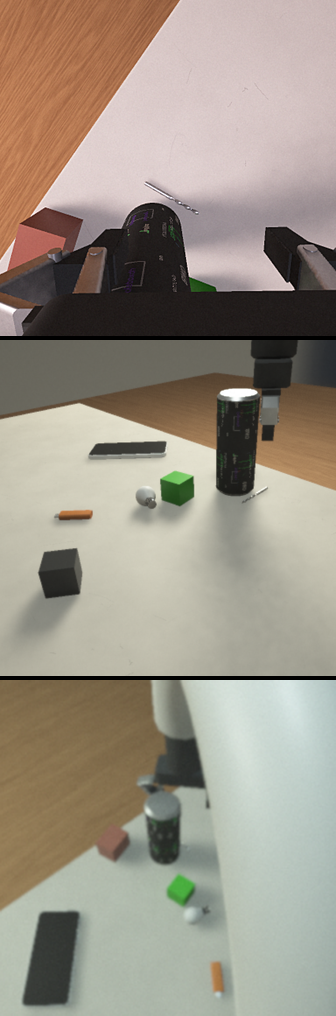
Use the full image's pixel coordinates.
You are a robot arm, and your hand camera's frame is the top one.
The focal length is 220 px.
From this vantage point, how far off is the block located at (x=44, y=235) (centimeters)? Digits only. 16.7
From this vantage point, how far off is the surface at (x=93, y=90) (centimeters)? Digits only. 98.1
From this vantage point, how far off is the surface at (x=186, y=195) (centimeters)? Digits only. 19.8
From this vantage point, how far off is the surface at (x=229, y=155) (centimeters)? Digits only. 19.2
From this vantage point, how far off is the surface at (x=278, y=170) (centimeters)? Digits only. 19.5
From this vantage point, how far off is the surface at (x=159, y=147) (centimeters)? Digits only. 19.1
